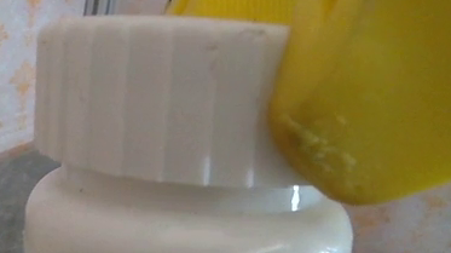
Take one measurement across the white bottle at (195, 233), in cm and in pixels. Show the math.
Real span ~ 4.2 cm
Edge pixels: (24, 233), (352, 233)
Span in the image = 352 - 24 = 328 px
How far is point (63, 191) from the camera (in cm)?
5.9
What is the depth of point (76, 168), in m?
0.058
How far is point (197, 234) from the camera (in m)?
0.051
